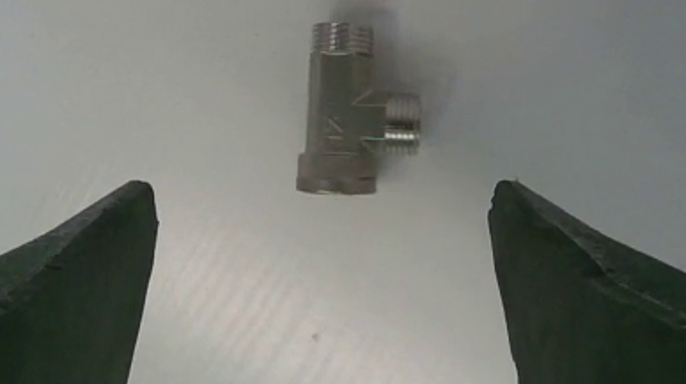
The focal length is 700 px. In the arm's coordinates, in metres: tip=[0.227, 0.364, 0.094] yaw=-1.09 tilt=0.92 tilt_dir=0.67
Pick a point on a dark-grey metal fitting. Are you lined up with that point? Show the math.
Dark-grey metal fitting: at (357, 121)
Spot straight below the gripper: (378, 170)
Gap right in the image ≈ -0.006 m
Gap up in the image ≈ 0.016 m
Image right, in the arm's axes = (cos(yaw), sin(yaw)) = (cos(-1.09), sin(-1.09)) = (0.462, -0.887)
Image up, in the arm's axes = (-sin(yaw), cos(yaw)) = (0.887, 0.462)
Move = gap right × image right + gap up × image up = -0.006 × (0.462, -0.887) + 0.016 × (0.887, 0.462) = (0.011, 0.013) m
Target = tip + move = (0.227, 0.364) + (0.011, 0.013) = (0.238, 0.377) m
Length of the move = √(0.011² + 0.013²) = 0.017 m
Lined up (within 0.02 m)? 0.017 < 0.02, so yes
